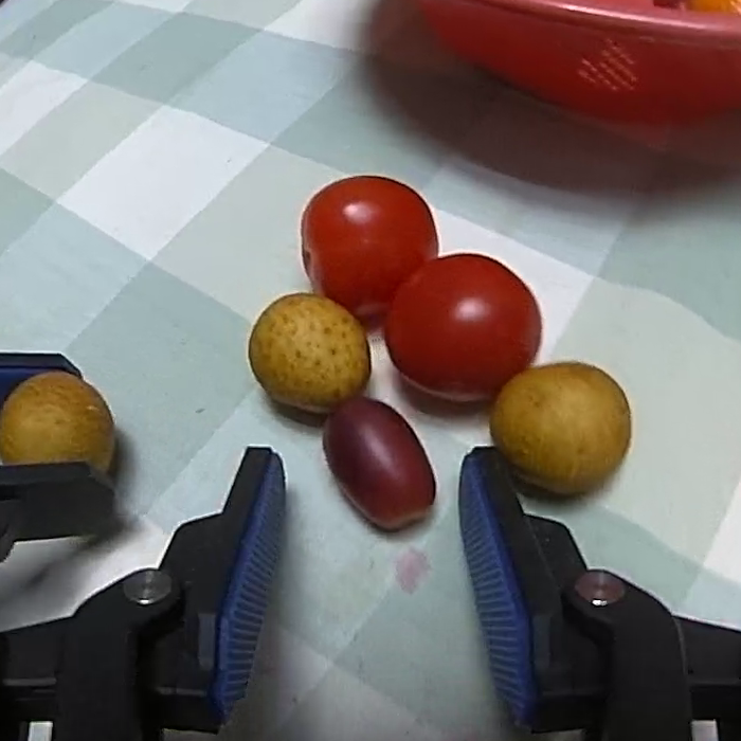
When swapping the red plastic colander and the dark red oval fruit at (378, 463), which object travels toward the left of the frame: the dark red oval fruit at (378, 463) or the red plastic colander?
The red plastic colander
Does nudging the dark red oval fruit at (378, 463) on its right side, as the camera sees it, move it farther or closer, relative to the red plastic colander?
Farther
